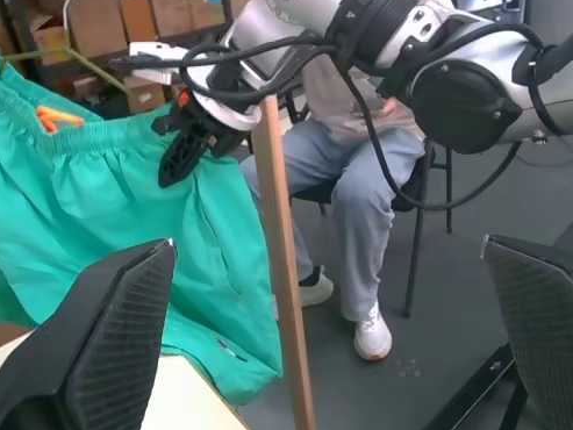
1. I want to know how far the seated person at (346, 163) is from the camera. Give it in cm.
112.3cm
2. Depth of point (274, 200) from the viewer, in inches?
26.0in
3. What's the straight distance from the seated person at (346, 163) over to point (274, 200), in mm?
504mm
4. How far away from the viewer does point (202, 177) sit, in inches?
16.8in
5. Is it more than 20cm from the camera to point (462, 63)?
yes
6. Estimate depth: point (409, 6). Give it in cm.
30.9cm
